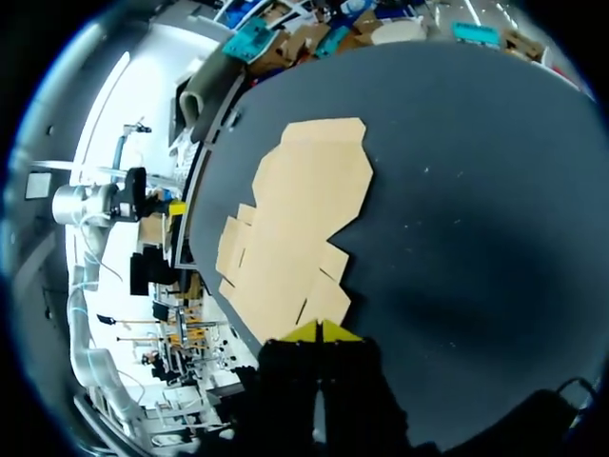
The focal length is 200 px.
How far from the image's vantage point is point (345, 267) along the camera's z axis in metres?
0.24

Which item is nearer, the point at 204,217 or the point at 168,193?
the point at 204,217

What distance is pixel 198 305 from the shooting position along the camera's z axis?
2.74 meters

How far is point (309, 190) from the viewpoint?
0.29m

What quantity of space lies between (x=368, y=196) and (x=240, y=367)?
1206mm

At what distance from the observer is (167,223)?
49.26 inches

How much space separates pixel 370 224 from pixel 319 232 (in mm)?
75

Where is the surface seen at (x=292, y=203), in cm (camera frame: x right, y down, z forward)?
(-4.0, -6.4, 31.1)

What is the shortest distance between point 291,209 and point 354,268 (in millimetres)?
144

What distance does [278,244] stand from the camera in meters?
0.32

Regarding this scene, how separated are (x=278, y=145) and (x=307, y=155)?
0.11 meters

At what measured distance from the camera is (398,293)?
191mm

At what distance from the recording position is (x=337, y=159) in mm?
262

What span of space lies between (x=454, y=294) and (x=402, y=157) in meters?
0.16

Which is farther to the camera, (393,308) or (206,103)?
(206,103)

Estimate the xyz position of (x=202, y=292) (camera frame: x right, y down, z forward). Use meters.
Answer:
(-1.799, 0.759, 2.667)

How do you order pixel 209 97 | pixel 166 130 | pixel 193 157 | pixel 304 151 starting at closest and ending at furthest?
pixel 304 151 → pixel 193 157 → pixel 209 97 → pixel 166 130

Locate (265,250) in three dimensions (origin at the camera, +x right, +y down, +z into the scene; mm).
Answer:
(-93, 12, 345)

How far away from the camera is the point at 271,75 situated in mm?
1286

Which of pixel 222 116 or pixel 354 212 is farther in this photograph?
pixel 222 116

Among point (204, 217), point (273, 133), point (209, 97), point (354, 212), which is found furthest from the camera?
point (209, 97)

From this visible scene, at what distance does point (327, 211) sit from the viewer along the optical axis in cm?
26.3

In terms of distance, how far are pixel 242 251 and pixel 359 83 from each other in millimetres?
396
